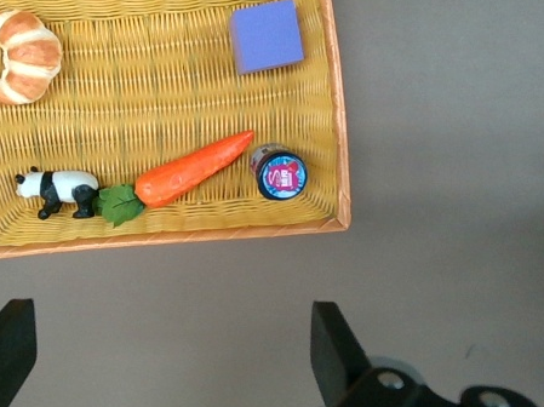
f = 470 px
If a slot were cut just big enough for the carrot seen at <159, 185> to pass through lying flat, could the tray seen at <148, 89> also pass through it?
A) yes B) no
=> B)
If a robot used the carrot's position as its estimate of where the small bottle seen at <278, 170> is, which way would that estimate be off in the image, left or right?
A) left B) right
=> A)
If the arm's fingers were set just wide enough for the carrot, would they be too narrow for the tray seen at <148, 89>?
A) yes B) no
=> A)
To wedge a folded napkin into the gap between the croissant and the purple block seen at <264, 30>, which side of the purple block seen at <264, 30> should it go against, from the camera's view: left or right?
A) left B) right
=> A)
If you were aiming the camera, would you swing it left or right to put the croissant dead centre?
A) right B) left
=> B)
